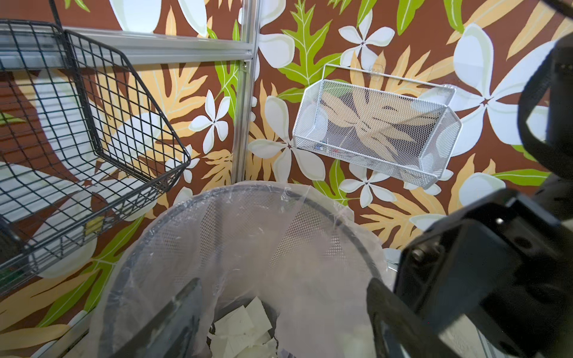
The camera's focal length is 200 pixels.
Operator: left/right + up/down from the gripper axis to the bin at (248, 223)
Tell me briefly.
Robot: It's 5.2 cm to the left and 9.3 cm down.
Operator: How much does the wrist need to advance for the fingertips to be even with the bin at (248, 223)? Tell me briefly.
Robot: 16.3 cm ahead.
